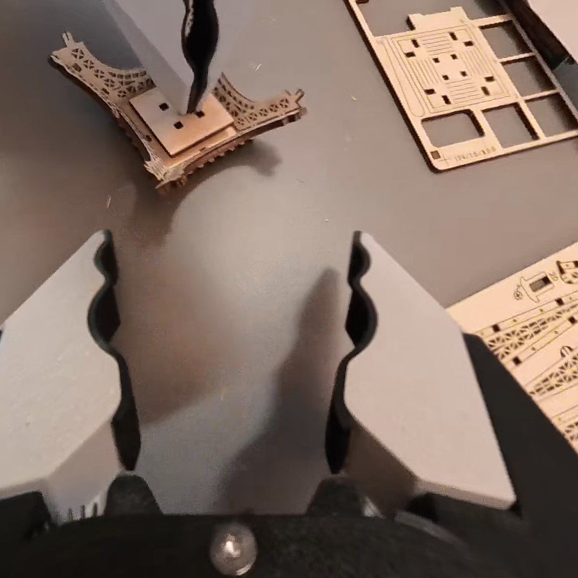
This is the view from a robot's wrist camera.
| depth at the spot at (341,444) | 8.1 centimetres |
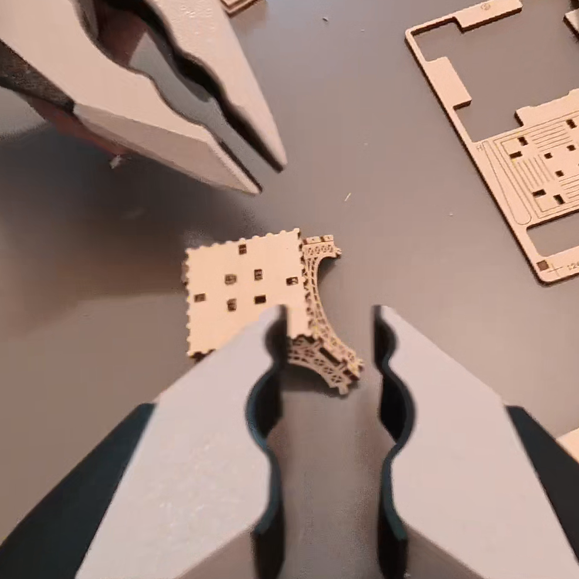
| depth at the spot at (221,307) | 18.2 centimetres |
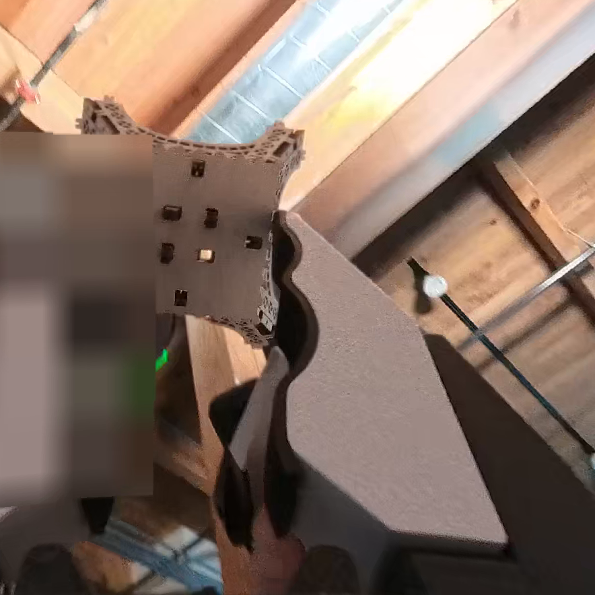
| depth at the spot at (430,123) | 200.7 centimetres |
